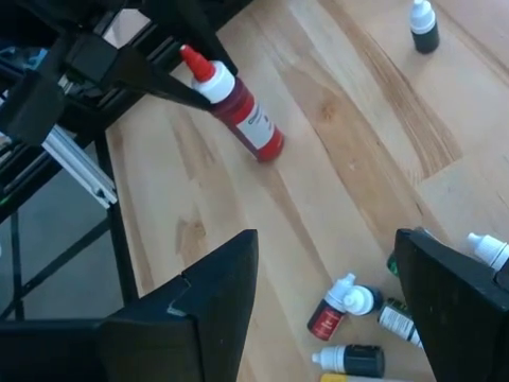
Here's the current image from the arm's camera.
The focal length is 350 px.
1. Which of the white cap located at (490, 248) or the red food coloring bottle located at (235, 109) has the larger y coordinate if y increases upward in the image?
the red food coloring bottle
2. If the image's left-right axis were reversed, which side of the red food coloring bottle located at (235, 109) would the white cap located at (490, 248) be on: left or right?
left
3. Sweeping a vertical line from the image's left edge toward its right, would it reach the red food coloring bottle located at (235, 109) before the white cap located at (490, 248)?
yes
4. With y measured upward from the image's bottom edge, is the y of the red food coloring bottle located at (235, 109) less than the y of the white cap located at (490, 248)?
no
